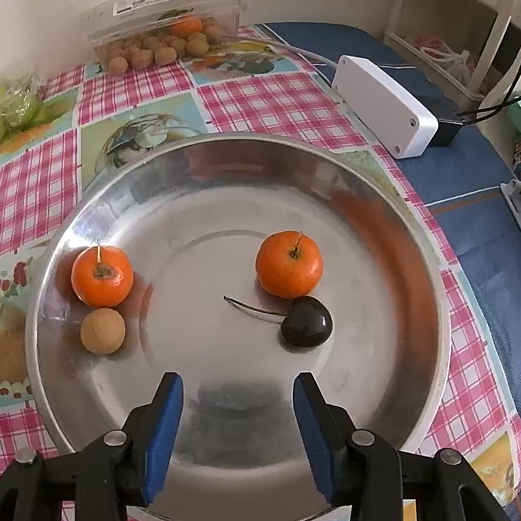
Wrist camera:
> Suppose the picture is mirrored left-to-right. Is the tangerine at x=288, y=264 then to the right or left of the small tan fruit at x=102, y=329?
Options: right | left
left
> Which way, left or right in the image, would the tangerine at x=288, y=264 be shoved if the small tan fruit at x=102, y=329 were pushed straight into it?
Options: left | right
right
